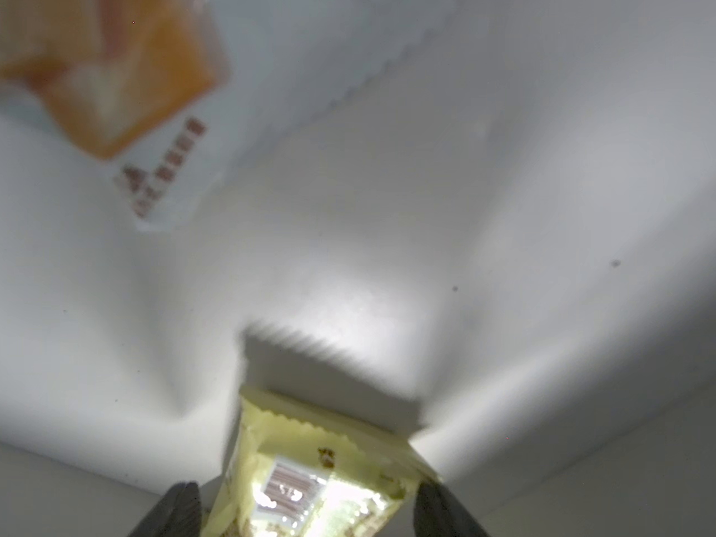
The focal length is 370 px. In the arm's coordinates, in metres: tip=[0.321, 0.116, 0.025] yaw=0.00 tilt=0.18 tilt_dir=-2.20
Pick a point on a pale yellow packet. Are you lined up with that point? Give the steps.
Pale yellow packet: pixel (321, 476)
Going straight down, the gripper lands at: (313, 497)
Offset right in the picture ≈ 0.002 m
Offset up in the picture ≈ 0.008 m
Picture right, in the arm's axes = (cos(yaw), sin(yaw)) = (cos(0.00), sin(0.00)) = (1.000, 0.000)
Picture up, in the arm's axes = (-sin(yaw), cos(yaw)) = (0.000, 1.000)
Move = offset right × picture right + offset up × picture up = 0.002 × (1.000, 0.000) + 0.008 × (0.000, 1.000) = (0.002, 0.008) m
New position = tip + move = (0.321, 0.116) + (0.002, 0.008) = (0.323, 0.124) m
Length of the move = √(0.002² + 0.008²) = 0.008 m
Lined up (within 0.02 m)? 0.008 < 0.02, so yes
